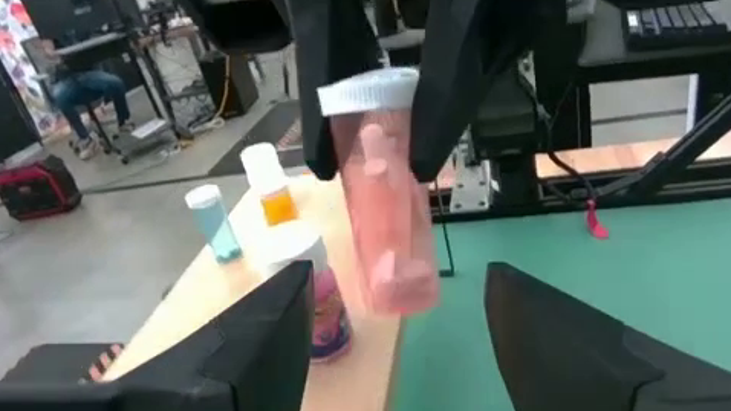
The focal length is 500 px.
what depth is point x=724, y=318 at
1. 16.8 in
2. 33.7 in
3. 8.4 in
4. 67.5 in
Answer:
1
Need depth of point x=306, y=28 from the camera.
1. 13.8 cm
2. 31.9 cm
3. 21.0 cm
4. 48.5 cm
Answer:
1
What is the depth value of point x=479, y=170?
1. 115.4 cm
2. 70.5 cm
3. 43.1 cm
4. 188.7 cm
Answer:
2
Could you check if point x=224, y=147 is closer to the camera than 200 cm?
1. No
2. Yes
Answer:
1
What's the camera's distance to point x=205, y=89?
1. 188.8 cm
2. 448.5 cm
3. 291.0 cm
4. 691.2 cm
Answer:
2
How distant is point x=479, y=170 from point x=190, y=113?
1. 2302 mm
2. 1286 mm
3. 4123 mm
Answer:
3
